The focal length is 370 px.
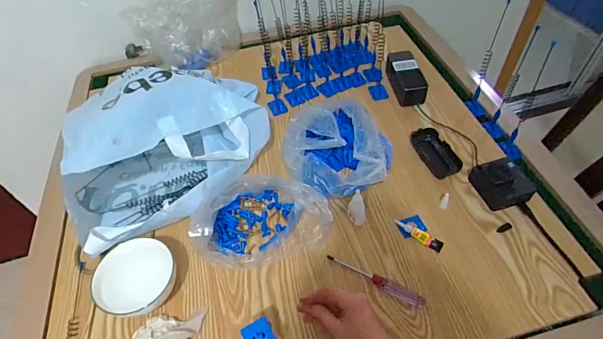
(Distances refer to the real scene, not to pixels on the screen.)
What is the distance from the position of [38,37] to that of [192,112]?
830mm

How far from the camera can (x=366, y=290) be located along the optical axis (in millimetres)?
536

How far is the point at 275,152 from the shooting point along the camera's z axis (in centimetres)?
73.6

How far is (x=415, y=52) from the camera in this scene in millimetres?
890

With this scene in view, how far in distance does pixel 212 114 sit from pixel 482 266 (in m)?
0.499

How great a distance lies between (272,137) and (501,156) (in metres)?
0.420

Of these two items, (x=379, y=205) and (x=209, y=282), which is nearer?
(x=209, y=282)

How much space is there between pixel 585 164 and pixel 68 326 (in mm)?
1021

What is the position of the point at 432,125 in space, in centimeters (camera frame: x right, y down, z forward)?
(25.9, -8.6, 72.6)

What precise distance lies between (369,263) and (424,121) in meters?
0.327

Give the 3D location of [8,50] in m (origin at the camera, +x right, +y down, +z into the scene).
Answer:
(-0.864, -0.350, 1.085)

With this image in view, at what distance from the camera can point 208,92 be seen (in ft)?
2.138

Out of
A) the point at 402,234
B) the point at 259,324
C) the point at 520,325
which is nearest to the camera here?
the point at 259,324

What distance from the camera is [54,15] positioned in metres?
1.113

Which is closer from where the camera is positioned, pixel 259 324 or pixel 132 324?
pixel 259 324

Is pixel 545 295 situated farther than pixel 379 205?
No

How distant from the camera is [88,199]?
659mm

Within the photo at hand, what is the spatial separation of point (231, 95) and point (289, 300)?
14.25 inches

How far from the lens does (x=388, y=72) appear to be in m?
0.819

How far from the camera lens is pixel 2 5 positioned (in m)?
1.042

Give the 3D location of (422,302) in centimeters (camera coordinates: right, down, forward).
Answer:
(17.1, 19.0, 52.3)

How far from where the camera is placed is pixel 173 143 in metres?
0.599

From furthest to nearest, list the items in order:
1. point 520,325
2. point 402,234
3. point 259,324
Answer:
point 402,234
point 520,325
point 259,324
